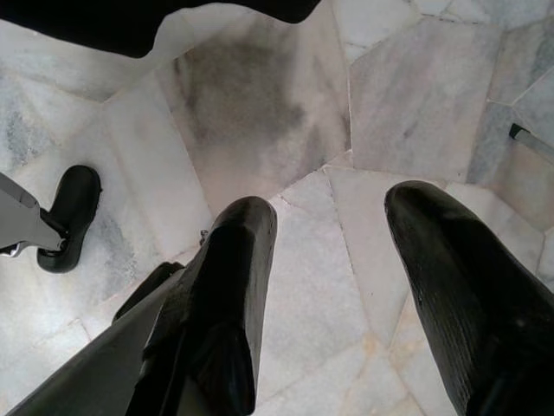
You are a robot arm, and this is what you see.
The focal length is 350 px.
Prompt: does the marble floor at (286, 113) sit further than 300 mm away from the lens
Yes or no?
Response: yes

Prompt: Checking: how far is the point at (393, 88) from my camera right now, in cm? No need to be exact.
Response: 67 cm

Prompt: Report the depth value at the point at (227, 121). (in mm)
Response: 640 mm

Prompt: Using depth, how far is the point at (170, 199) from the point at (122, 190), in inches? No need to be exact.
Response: 3 in

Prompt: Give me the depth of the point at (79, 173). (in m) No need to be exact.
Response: 0.60 m

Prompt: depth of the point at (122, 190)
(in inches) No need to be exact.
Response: 25 in

